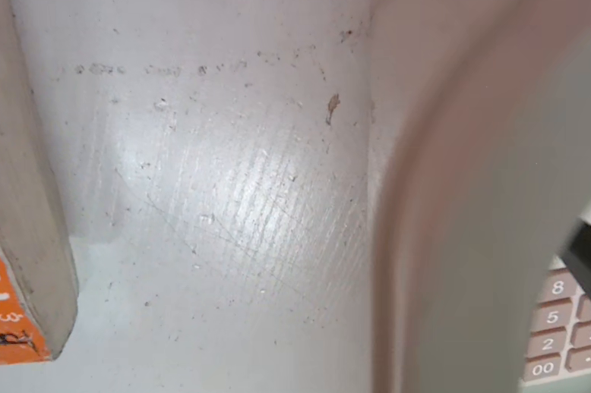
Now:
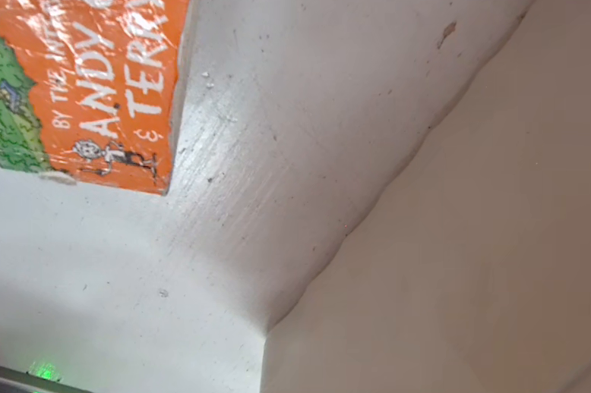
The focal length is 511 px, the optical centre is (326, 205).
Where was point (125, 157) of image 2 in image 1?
[0, 339]
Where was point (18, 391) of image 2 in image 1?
out of view
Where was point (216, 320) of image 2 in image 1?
out of view
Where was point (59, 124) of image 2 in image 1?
out of view
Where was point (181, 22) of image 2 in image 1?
out of view
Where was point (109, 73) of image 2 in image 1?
out of view
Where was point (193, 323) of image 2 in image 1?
out of view
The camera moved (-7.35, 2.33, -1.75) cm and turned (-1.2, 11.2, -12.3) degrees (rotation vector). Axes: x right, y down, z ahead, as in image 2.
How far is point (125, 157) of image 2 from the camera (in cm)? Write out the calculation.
In image 1: (0, 339)
Lens distortion: small, but non-square pixels can throw off triangulation
Depth ≈ 15.0 cm
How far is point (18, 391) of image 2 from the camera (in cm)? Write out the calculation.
In image 1: out of view, so can't triangulate
Depth ≈ 25.2 cm
